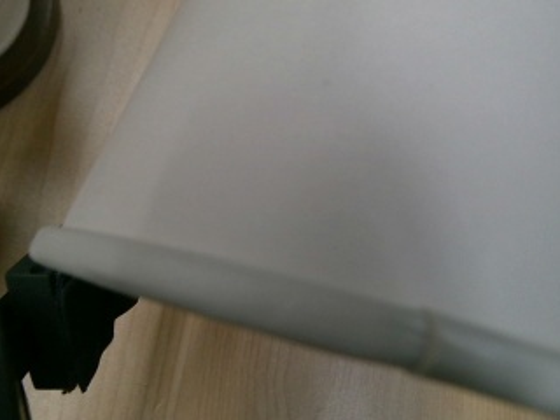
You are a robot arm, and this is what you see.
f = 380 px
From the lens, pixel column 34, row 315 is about 6 cm away.
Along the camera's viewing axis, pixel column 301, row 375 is 16 cm out.
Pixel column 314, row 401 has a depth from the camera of 15 cm.
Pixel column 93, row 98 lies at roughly 16 cm from the camera.
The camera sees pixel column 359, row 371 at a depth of 16 cm.
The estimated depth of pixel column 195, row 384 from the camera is 14 cm.
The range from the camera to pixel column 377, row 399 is 16 cm.
